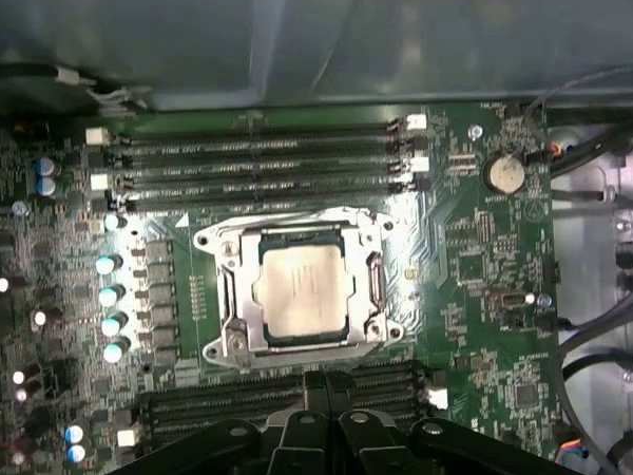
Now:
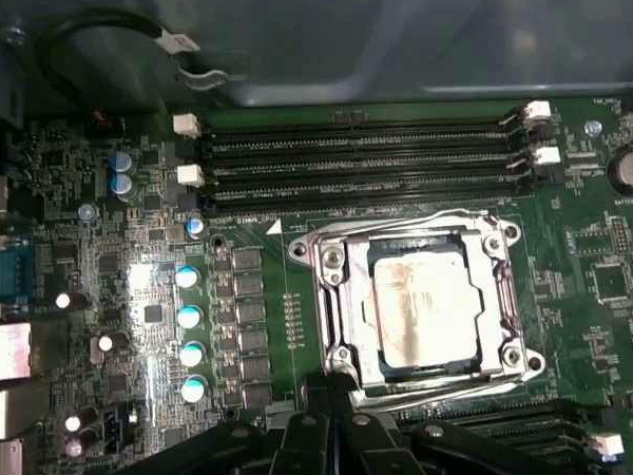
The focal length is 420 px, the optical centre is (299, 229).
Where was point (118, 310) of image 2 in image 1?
[52, 289]
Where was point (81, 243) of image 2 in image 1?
[18, 233]
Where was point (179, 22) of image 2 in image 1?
[74, 63]
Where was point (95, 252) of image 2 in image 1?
[30, 241]
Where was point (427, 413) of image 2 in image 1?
[304, 369]
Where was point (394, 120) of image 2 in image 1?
[291, 125]
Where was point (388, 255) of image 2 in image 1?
[277, 247]
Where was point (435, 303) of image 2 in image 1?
[313, 286]
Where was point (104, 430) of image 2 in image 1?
[43, 382]
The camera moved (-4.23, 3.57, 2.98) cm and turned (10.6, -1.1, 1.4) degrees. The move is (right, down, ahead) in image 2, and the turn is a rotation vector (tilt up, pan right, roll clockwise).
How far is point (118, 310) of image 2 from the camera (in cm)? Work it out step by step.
In image 1: (52, 289)
Lens distortion: small
Corrected for the turn = (52, 289) rotated by (-10.6, 1.1, -1.4) degrees = (54, 377)
Parallax in y = 377 - 310 = 67 px
Pixels from centre = 377 - 229 = 148 px
Depth = (focal length * move down - pixels from centre * move ahead) / parallax = (420 * 3.57 - 148 * 2.98) / 67 = (1499.4 - 441.04) / 67 = 1058.36 / 67 = 15.8 cm
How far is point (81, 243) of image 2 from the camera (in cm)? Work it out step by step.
In image 1: (18, 233)
Lens distortion: small
Corrected for the turn = (18, 233) rotated by (-10.6, 1.1, -1.4) degrees = (25, 318)
Parallax in y = 318 - 243 = 75 px
Pixels from centre = 318 - 229 = 89 px
Depth = (focal length * move down - pixels from centre * move ahead) / parallax = (420 * 3.57 - 89 * 2.98) / 75 = (1499.4 - 265.22) / 75 = 1234.18 / 75 = 16.5 cm
